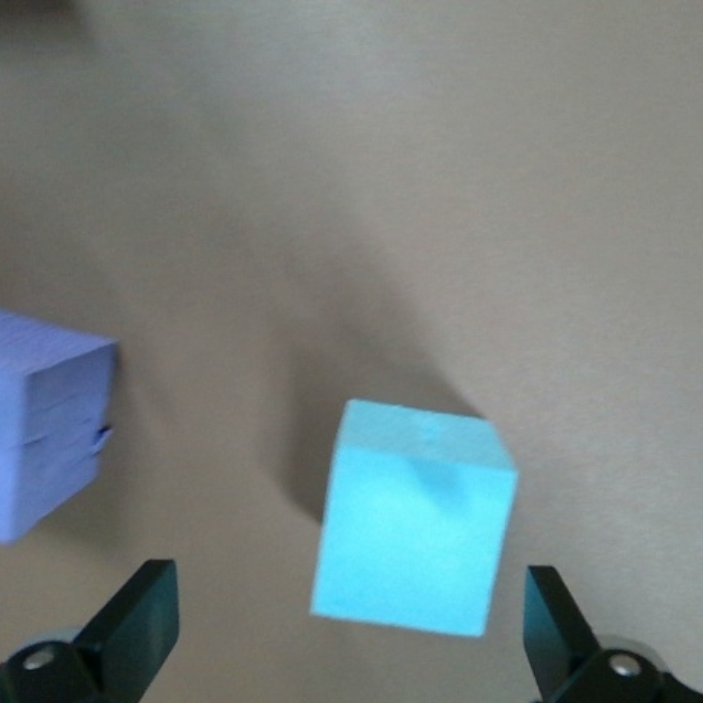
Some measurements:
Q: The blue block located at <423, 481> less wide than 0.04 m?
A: No.
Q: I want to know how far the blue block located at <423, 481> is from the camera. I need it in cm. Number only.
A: 18.9
